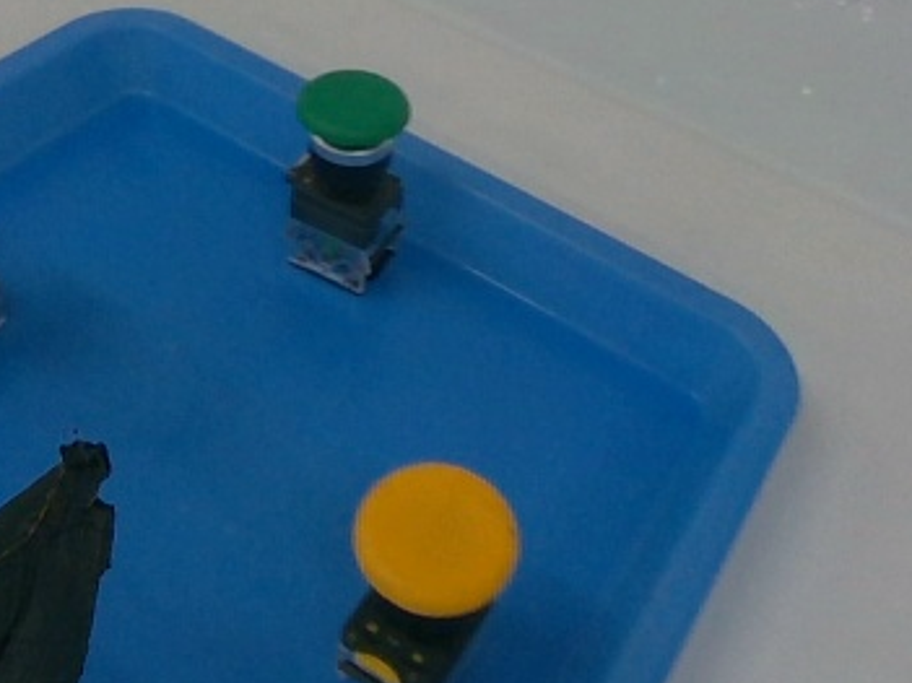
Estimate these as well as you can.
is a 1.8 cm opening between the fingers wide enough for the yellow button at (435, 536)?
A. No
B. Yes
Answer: A. No
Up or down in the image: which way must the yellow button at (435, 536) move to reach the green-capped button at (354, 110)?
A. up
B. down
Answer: A. up
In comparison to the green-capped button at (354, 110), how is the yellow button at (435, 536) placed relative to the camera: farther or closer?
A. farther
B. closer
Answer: B. closer
